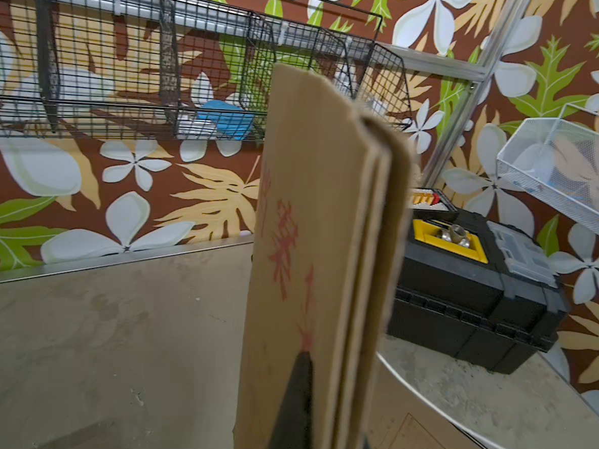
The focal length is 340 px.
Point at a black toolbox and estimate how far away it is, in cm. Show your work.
Pixel: (484, 314)
Edges: (457, 358), (505, 226)
Size in the image = √((505 - 457)² + (358 - 226)²) = 140 px
Physical size ≈ 23.8 cm
Distance from the camera = focal length · physical size / size in the image = 340 · 23.8 / 140 = 57.8 cm
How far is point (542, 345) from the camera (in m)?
0.542
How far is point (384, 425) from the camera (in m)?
0.474
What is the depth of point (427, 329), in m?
0.573
